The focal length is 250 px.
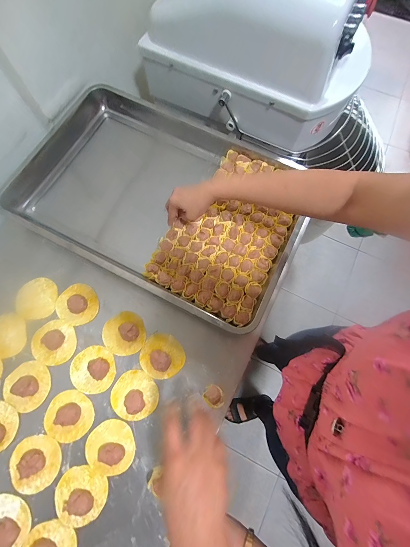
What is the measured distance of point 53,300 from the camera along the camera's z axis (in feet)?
1.635

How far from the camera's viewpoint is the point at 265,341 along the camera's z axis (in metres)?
1.237

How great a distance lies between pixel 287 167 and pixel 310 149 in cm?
16.8

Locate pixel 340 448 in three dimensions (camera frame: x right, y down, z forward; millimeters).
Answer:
(122, 157, 225)

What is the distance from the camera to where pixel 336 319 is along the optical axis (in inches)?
51.20

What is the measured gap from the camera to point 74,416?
1.403 feet

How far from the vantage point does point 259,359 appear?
3.922 feet

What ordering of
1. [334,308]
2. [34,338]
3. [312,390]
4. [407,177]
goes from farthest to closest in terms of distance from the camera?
1. [334,308]
2. [34,338]
3. [312,390]
4. [407,177]

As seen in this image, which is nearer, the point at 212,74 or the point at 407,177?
the point at 407,177

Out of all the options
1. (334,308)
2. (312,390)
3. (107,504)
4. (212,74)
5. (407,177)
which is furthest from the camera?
(334,308)

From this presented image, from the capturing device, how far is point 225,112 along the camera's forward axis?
0.627 meters

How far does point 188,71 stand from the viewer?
22.99 inches

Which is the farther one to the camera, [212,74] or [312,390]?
[212,74]

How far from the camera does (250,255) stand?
19.80 inches

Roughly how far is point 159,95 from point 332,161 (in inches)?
20.09

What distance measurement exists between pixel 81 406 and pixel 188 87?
74.3 centimetres

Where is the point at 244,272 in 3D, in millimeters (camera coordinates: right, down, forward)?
(77, -3, 494)

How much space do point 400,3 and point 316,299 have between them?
7.007 feet

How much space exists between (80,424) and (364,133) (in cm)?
96.2

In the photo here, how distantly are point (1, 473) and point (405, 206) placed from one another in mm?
704

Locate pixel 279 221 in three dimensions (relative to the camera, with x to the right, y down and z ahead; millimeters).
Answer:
(158, -109, 528)

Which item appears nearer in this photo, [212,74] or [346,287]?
[212,74]

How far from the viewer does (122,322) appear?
1.606 feet
